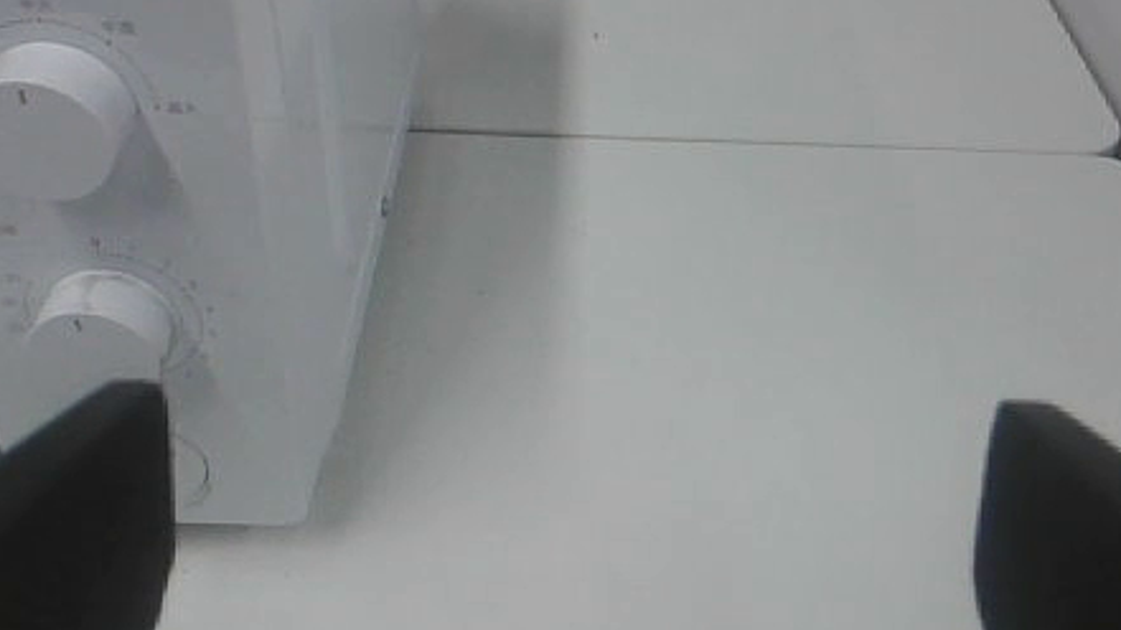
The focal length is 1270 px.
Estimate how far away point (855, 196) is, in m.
0.589
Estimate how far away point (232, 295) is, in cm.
35.9
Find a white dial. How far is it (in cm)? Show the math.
Pixel: (49, 113)
Edges: (10, 192), (82, 49)
Size in the image = sqrt((82 - 10)**2 + (192 - 49)**2) = 160 px
Real size ~ 4.0 cm
Depth = focal length * real size / size in the image = 1270 * 4.0 / 160 = 31.8 cm
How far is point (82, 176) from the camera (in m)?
0.314
